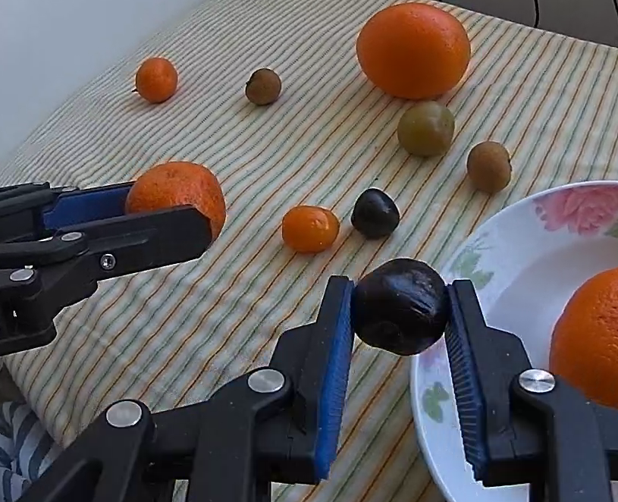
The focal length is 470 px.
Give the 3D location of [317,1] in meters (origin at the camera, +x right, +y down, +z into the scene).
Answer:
(0.001, -0.248, 0.424)

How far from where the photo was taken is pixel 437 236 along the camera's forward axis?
0.789 ft

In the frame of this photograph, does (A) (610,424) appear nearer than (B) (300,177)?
Yes

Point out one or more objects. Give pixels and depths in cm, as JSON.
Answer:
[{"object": "dark fruit", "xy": [399, 316], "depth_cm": 11.8}]

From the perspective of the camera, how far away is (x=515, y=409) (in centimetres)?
7.7

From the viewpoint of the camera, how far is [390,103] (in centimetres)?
30.8

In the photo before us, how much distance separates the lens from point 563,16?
426mm

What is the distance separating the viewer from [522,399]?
7.6cm

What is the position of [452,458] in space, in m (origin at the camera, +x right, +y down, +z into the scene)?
(0.048, 0.077, 0.151)

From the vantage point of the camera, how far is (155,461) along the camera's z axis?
7.8 cm

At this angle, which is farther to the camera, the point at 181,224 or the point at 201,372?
the point at 201,372

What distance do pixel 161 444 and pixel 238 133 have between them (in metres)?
0.28

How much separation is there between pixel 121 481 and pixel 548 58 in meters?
0.36

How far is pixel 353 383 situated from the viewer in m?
0.21

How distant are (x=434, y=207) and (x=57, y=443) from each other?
0.841 feet

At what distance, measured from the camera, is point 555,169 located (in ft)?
0.80

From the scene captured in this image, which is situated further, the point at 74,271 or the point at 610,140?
the point at 610,140

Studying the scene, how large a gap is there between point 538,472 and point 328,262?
18.5 centimetres
